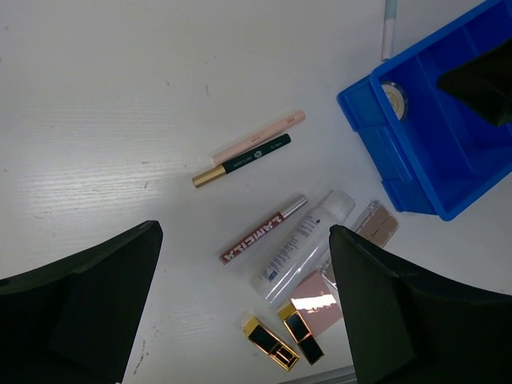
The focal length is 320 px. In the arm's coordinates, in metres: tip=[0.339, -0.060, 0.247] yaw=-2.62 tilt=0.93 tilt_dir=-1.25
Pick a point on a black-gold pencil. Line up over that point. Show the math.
Black-gold pencil: pixel (244, 160)
Spot straight below the gripper: (200, 213)
Error right in the image ~ 0.049 m
Error up in the image ~ 0.064 m
Image right, in the arm's axes = (cos(yaw), sin(yaw)) = (cos(-2.62), sin(-2.62)) = (-0.867, -0.498)
Image up, in the arm's axes = (-sin(yaw), cos(yaw)) = (0.498, -0.867)
Move = error right * image right + error up * image up = 0.049 * (-0.867, -0.498) + 0.064 * (0.498, -0.867) = (-0.011, -0.080) m
Goal = tip + move = (0.339, -0.060) + (-0.011, -0.080) = (0.328, -0.140) m
Length of the move = sqrt((-0.011)**2 + (-0.080)**2) = 0.081 m
Lined up before moving (within 0.02 m)? 0.081 >= 0.02, so no
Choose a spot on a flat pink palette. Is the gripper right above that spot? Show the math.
Flat pink palette: pixel (313, 308)
Spot straight below the gripper: (200, 213)
Error right in the image ~ 0.145 m
Error up in the image ~ -0.123 m
Image right, in the arm's axes = (cos(yaw), sin(yaw)) = (cos(-2.62), sin(-2.62)) = (-0.867, -0.498)
Image up, in the arm's axes = (-sin(yaw), cos(yaw)) = (0.498, -0.867)
Move = error right * image right + error up * image up = 0.145 * (-0.867, -0.498) + (-0.123) * (0.498, -0.867) = (-0.187, 0.034) m
Goal = tip + move = (0.339, -0.060) + (-0.187, 0.034) = (0.152, -0.026) m
Length of the move = sqrt((-0.187)**2 + 0.034**2) = 0.190 m
Lined up (within 0.02 m)? 0.190 >= 0.02, so no
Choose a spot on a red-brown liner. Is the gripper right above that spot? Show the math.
Red-brown liner: pixel (262, 230)
Spot straight below the gripper: (200, 213)
Error right in the image ~ 0.073 m
Error up in the image ~ -0.021 m
Image right, in the arm's axes = (cos(yaw), sin(yaw)) = (cos(-2.62), sin(-2.62)) = (-0.867, -0.498)
Image up, in the arm's axes = (-sin(yaw), cos(yaw)) = (0.498, -0.867)
Move = error right * image right + error up * image up = 0.073 * (-0.867, -0.498) + (-0.021) * (0.498, -0.867) = (-0.074, -0.018) m
Goal = tip + move = (0.339, -0.060) + (-0.074, -0.018) = (0.265, -0.078) m
Length of the move = sqrt((-0.074)**2 + (-0.018)**2) = 0.076 m
Lined up (within 0.02 m)? 0.076 >= 0.02, so no
